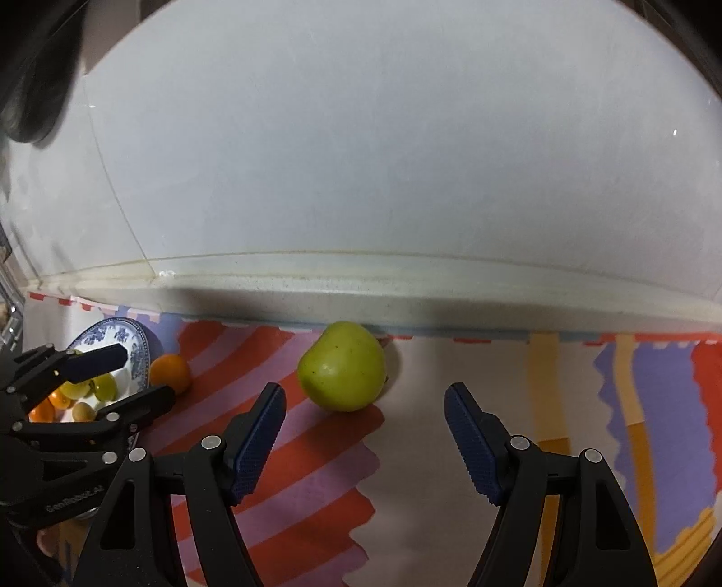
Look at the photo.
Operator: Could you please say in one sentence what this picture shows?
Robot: Black robot grippers are held over a colourful patterned cloth with a fruit lying on it, next to a white wall and a blue-and-white plate of fruit.
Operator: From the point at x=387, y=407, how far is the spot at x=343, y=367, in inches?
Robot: 1.8 in
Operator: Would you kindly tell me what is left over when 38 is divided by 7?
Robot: The remainder is 3.
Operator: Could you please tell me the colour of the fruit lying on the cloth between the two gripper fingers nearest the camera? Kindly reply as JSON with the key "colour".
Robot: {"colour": "green"}
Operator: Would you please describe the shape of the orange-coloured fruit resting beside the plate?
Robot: Round, like a ball.
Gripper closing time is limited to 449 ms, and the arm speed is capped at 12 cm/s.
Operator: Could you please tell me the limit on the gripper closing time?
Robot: The gripper closing time is limited to 449 ms.
